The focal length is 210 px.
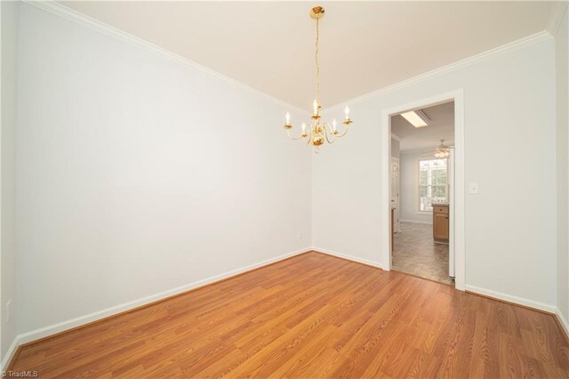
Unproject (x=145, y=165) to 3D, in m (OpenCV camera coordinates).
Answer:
(-1.51, -0.26, 2.27)

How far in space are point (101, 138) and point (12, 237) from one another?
1.00m

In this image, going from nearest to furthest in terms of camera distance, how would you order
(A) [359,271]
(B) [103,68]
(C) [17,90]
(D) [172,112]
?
(C) [17,90] → (B) [103,68] → (D) [172,112] → (A) [359,271]

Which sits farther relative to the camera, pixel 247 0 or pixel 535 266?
pixel 535 266

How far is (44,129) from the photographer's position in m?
1.76

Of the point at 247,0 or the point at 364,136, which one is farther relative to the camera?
the point at 364,136

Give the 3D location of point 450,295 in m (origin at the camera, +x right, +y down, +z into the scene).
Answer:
(1.95, 1.25, 2.46)

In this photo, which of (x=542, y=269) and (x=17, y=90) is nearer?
(x=17, y=90)

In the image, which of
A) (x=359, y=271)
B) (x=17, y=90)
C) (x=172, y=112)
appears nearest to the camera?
(x=17, y=90)

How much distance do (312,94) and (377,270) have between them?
3.03 m

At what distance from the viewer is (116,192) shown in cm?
209

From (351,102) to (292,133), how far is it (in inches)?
45.6

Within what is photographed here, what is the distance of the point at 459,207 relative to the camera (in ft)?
8.55

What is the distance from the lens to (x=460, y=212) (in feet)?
8.52

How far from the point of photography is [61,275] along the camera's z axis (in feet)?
6.02

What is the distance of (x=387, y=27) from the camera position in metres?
2.04

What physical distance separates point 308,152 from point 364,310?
2.94 metres

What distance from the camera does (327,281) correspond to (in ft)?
9.45

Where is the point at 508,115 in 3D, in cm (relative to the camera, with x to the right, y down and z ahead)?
(248, -82, 232)

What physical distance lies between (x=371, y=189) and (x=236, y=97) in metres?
2.57

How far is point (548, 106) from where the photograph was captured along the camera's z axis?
2.12 meters

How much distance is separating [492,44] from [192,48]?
3319 mm

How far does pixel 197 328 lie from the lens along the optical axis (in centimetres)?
192
